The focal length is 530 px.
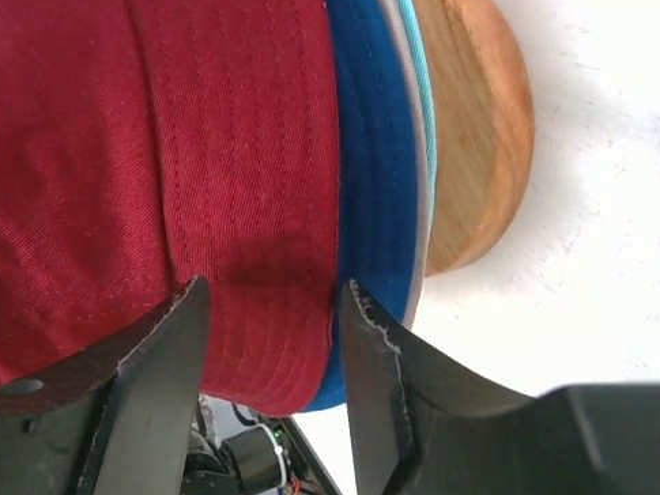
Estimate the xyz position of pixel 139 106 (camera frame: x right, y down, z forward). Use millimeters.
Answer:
(-48, -35, 130)

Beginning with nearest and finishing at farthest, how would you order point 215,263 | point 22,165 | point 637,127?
point 22,165, point 215,263, point 637,127

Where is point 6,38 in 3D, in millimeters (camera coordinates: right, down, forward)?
(-77, -50, 120)

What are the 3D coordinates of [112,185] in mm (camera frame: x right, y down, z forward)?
(-57, -16, 135)

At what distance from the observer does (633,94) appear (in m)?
0.182

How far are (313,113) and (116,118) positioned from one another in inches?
1.97

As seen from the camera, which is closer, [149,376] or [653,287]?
[149,376]

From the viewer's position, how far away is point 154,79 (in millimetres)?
130

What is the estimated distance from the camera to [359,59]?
140mm

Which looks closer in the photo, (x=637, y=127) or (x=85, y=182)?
(x=85, y=182)

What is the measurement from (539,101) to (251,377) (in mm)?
152

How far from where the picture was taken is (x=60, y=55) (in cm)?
12.4

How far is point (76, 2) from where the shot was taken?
0.126 meters

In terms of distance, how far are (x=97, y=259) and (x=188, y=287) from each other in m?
0.030

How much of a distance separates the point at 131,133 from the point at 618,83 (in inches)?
6.31

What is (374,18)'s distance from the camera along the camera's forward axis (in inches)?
5.32

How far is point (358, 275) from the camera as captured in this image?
0.165 m

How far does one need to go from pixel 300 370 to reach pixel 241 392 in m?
0.025

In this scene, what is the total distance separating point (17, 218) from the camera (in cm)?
12.7

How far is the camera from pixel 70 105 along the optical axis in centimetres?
12.6

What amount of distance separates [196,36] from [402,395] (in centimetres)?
10.3

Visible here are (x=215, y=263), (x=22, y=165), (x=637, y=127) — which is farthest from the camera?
(x=637, y=127)

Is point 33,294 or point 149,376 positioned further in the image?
point 33,294
